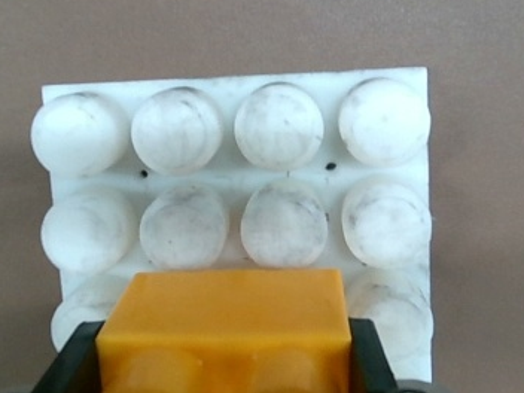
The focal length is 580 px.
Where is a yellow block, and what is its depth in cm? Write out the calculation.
Location: (225, 337)
Opposite edges: (100, 373), (350, 373)
Size in pixels = 350 - 100 = 250 px
Physical size ≈ 6.0 cm
Depth = focal length · physical size / size in pixels = 580 · 6.0 / 250 = 13.9 cm
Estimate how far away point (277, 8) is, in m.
0.190
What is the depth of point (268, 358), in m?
0.132
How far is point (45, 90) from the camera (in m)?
0.196
